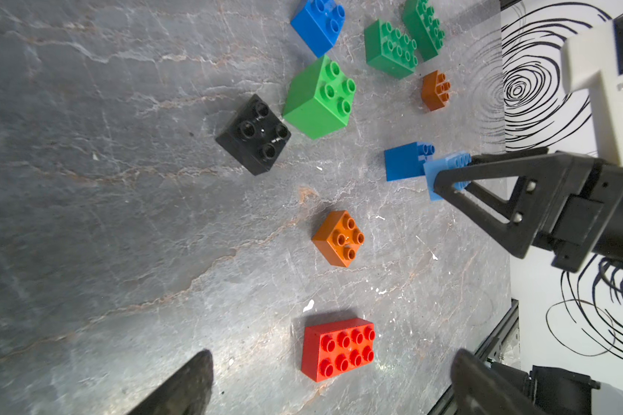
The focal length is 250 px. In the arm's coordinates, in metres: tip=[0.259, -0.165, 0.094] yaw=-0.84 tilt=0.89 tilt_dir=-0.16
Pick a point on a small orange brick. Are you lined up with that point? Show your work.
Small orange brick: at (338, 238)
Where the gripper would land if lowered straight down: (236, 309)
Error right in the image: about 0.073 m
Error up in the image: about 0.041 m
Image right, in the arm's axes = (cos(yaw), sin(yaw)) = (cos(-0.84), sin(-0.84)) = (0.667, -0.745)
Image up, in the arm's axes = (-sin(yaw), cos(yaw)) = (0.745, 0.667)
Move = error right * image right + error up * image up = 0.073 * (0.667, -0.745) + 0.041 * (0.745, 0.667) = (0.079, -0.027) m
Goal = tip + move = (0.259, -0.165) + (0.079, -0.027) = (0.338, -0.192) m
Length of the move = sqrt(0.079^2 + (-0.027)^2) = 0.083 m
Lined up (within 0.02 m)? 0.083 >= 0.02, so no
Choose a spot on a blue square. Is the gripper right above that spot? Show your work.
Blue square: at (447, 162)
Where the gripper would land if lowered straight down: (236, 309)
Error right in the image: about 0.153 m
Error up in the image: about 0.102 m
Image right, in the arm's axes = (cos(yaw), sin(yaw)) = (cos(-0.84), sin(-0.84)) = (0.667, -0.745)
Image up, in the arm's axes = (-sin(yaw), cos(yaw)) = (0.745, 0.667)
Move = error right * image right + error up * image up = 0.153 * (0.667, -0.745) + 0.102 * (0.745, 0.667) = (0.178, -0.046) m
Goal = tip + move = (0.259, -0.165) + (0.178, -0.046) = (0.437, -0.211) m
Length of the move = sqrt(0.178^2 + (-0.046)^2) = 0.184 m
Lined up (within 0.02 m)? 0.184 >= 0.02, so no
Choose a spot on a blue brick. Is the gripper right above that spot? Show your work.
Blue brick: at (405, 159)
Where the gripper would land if lowered straight down: (236, 309)
Error right in the image: about 0.162 m
Error up in the image: about 0.114 m
Image right, in the arm's axes = (cos(yaw), sin(yaw)) = (cos(-0.84), sin(-0.84)) = (0.667, -0.745)
Image up, in the arm's axes = (-sin(yaw), cos(yaw)) = (0.745, 0.667)
Move = error right * image right + error up * image up = 0.162 * (0.667, -0.745) + 0.114 * (0.745, 0.667) = (0.193, -0.045) m
Goal = tip + move = (0.259, -0.165) + (0.193, -0.045) = (0.452, -0.210) m
Length of the move = sqrt(0.193^2 + (-0.045)^2) = 0.198 m
Lined up (within 0.02 m)? 0.198 >= 0.02, so no
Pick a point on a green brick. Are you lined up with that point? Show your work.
Green brick: at (321, 93)
Where the gripper would land if lowered straight down: (236, 309)
Error right in the image: about 0.035 m
Error up in the image: about 0.128 m
Image right, in the arm's axes = (cos(yaw), sin(yaw)) = (cos(-0.84), sin(-0.84)) = (0.667, -0.745)
Image up, in the arm's axes = (-sin(yaw), cos(yaw)) = (0.745, 0.667)
Move = error right * image right + error up * image up = 0.035 * (0.667, -0.745) + 0.128 * (0.745, 0.667) = (0.119, 0.059) m
Goal = tip + move = (0.259, -0.165) + (0.119, 0.059) = (0.378, -0.106) m
Length of the move = sqrt(0.119^2 + 0.059^2) = 0.133 m
Lined up (within 0.02 m)? 0.133 >= 0.02, so no
